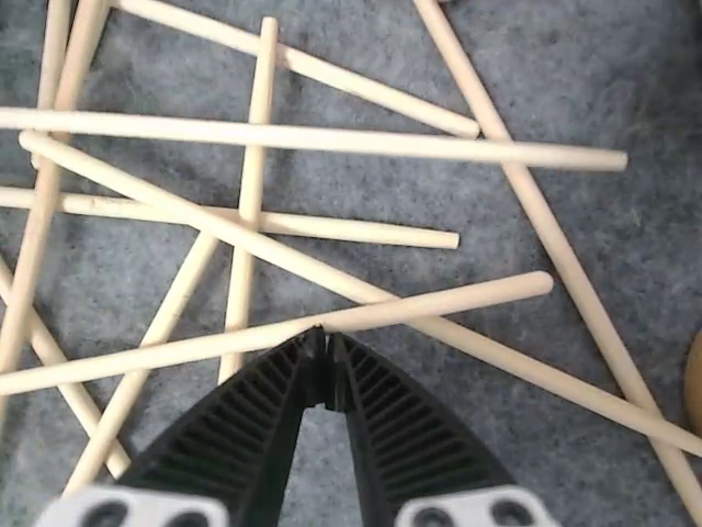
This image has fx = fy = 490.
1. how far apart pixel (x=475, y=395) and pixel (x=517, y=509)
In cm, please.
6.0
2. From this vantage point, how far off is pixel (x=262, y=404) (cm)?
10.0
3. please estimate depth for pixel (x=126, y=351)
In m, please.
0.132
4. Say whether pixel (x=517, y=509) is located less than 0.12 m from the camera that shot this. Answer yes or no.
Yes
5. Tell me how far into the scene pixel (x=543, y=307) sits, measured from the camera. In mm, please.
135
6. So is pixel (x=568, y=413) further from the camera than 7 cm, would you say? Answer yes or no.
Yes
